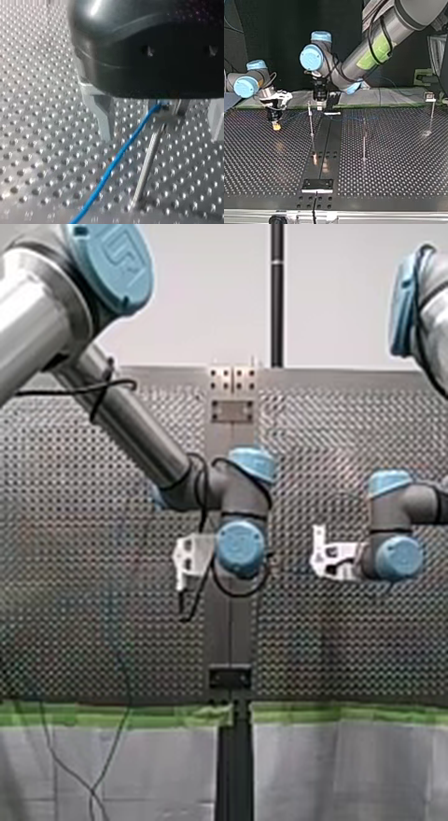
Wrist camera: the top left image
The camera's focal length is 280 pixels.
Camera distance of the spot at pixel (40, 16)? 58.5 centimetres
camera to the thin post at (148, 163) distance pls 24.7 centimetres
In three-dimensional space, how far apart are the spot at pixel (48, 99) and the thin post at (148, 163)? 20.0 centimetres
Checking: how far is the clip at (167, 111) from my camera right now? 20.5 centimetres
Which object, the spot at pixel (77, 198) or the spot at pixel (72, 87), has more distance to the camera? the spot at pixel (72, 87)
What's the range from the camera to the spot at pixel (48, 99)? 39.6 centimetres
